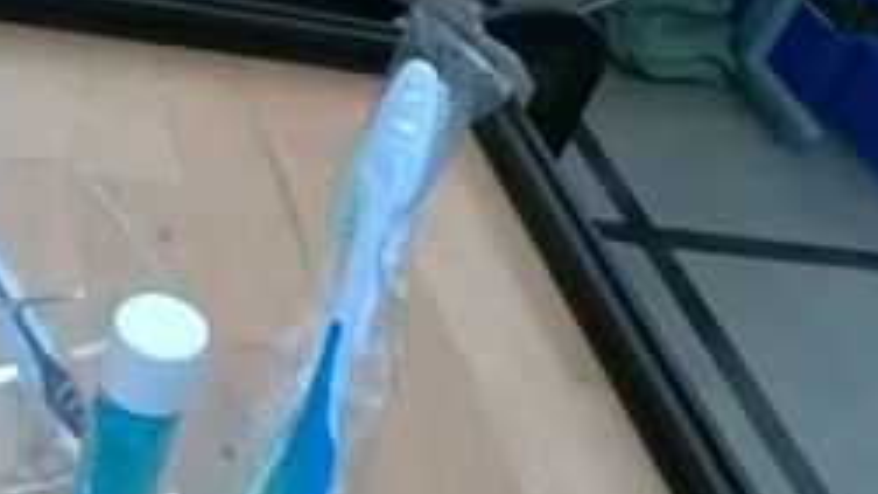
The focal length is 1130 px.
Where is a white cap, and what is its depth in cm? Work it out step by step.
Position in the image: (162, 338)
Edges: (138, 410), (171, 296)
Apparent size = sqrt((171 - 138)^2 + (410 - 296)^2) = 119 px
Physical size ≈ 2.8 cm
Distance from the camera = focal length * physical size / apparent size = 1130 * 2.8 / 119 = 26.6 cm
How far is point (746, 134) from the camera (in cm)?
269.6
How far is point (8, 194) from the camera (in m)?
0.434
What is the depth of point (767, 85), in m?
2.788
